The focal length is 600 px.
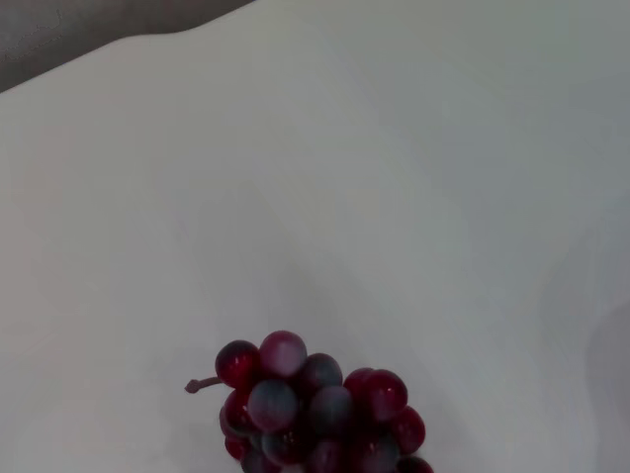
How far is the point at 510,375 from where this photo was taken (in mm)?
280

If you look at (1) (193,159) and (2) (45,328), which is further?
(1) (193,159)

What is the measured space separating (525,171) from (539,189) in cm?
1.4

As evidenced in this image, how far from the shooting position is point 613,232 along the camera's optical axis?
1.013 feet

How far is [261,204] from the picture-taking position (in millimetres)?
353

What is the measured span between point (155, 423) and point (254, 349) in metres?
0.097

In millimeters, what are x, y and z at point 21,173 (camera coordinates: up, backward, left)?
(41, -395, 191)

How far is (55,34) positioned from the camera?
46.2 cm

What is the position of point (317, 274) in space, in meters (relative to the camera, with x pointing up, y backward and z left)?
(-0.020, -0.322, -0.002)

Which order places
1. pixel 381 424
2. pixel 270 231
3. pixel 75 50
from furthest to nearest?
pixel 75 50 → pixel 270 231 → pixel 381 424

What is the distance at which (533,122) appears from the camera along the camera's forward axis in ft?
1.157

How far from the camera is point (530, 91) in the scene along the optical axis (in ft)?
1.198

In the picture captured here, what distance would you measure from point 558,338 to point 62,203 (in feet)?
0.964

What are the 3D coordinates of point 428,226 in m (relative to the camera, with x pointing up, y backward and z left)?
(0.006, -0.328, -0.062)

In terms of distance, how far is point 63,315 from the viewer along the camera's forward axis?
0.333 metres

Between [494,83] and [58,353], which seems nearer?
[58,353]

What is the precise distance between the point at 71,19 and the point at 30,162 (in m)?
0.131

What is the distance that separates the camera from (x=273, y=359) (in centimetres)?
22.1

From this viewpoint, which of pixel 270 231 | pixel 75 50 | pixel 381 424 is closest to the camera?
pixel 381 424

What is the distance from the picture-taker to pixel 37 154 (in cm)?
40.2

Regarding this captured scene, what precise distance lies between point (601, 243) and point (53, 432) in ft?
0.945

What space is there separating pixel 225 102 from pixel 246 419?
0.239m

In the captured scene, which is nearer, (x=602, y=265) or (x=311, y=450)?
(x=311, y=450)
